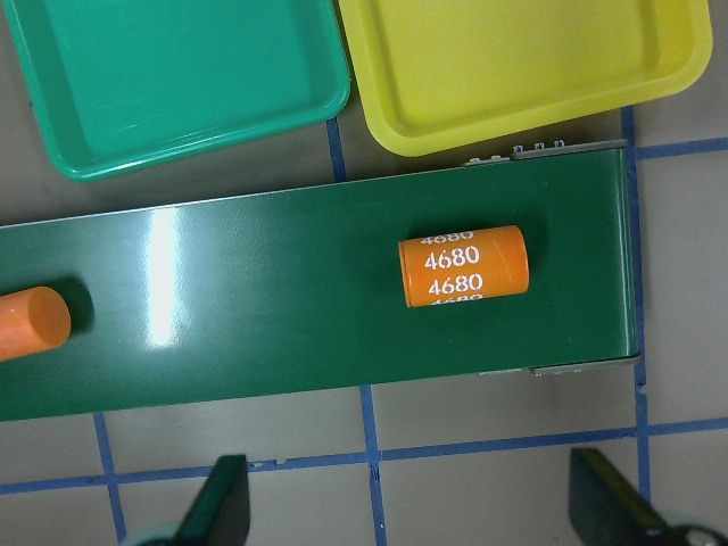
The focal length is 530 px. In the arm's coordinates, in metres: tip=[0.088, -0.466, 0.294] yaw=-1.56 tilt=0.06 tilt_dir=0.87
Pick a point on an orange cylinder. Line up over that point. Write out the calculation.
Orange cylinder: at (466, 266)
Going straight down, the gripper lands at: (398, 329)
Error right in the image ~ 0.046 m
Error up in the image ~ 0.048 m
Image right, in the arm's axes = (cos(yaw), sin(yaw)) = (cos(-1.56), sin(-1.56)) = (0.011, -1.000)
Image up, in the arm's axes = (-sin(yaw), cos(yaw)) = (1.000, 0.011)
Move = error right * image right + error up * image up = 0.046 * (0.011, -1.000) + 0.048 * (1.000, 0.011) = (0.049, -0.045) m
Target = tip + move = (0.088, -0.466) + (0.049, -0.045) = (0.137, -0.511) m
Distance to move = sqrt(0.049**2 + (-0.045)**2) = 0.067 m
Lined up before the move (within 0.02 m)? 0.067 >= 0.02, so no
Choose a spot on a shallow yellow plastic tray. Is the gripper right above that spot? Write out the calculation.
Shallow yellow plastic tray: at (453, 73)
Going straight down, the gripper lands at: (398, 329)
Error right in the image ~ 0.049 m
Error up in the image ~ 0.197 m
Image right, in the arm's axes = (cos(yaw), sin(yaw)) = (cos(-1.56), sin(-1.56)) = (0.011, -1.000)
Image up, in the arm's axes = (-sin(yaw), cos(yaw)) = (1.000, 0.011)
Move = error right * image right + error up * image up = 0.049 * (0.011, -1.000) + 0.197 * (1.000, 0.011) = (0.198, -0.047) m
Target = tip + move = (0.088, -0.466) + (0.198, -0.047) = (0.286, -0.513) m
Distance to move = sqrt(0.198**2 + (-0.047)**2) = 0.204 m
Lined up (within 0.02 m)? 0.204 >= 0.02, so no
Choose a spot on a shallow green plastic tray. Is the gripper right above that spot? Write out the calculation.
Shallow green plastic tray: at (140, 82)
Going straight down, the gripper lands at: (398, 329)
Error right in the image ~ -0.208 m
Error up in the image ~ 0.201 m
Image right, in the arm's axes = (cos(yaw), sin(yaw)) = (cos(-1.56), sin(-1.56)) = (0.011, -1.000)
Image up, in the arm's axes = (-sin(yaw), cos(yaw)) = (1.000, 0.011)
Move = error right * image right + error up * image up = -0.208 * (0.011, -1.000) + 0.201 * (1.000, 0.011) = (0.199, 0.210) m
Target = tip + move = (0.088, -0.466) + (0.199, 0.210) = (0.287, -0.256) m
Distance to move = sqrt(0.199**2 + 0.210**2) = 0.289 m
Lined up (within 0.02 m)? 0.289 >= 0.02, so no
